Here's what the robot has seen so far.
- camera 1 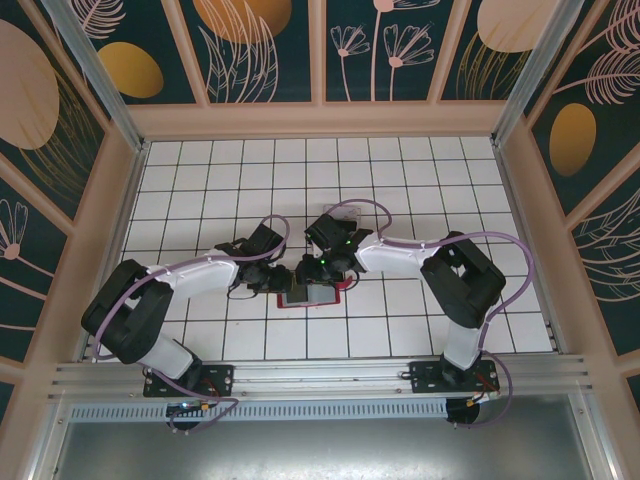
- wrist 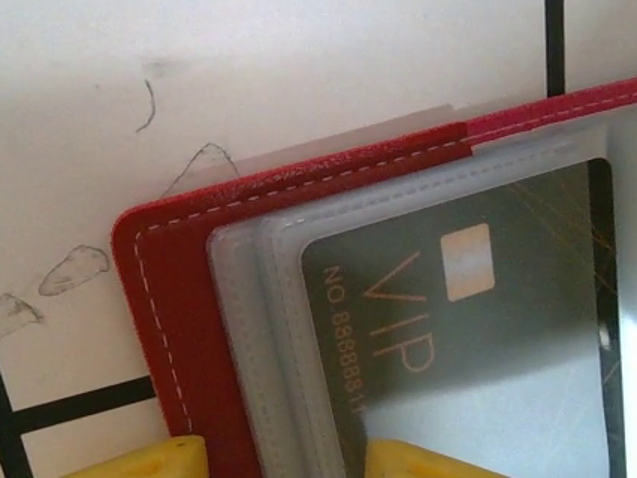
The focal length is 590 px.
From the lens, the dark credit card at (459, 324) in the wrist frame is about 99 mm away.
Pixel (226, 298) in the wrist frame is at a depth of 85 mm.
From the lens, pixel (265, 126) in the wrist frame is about 88 mm away.
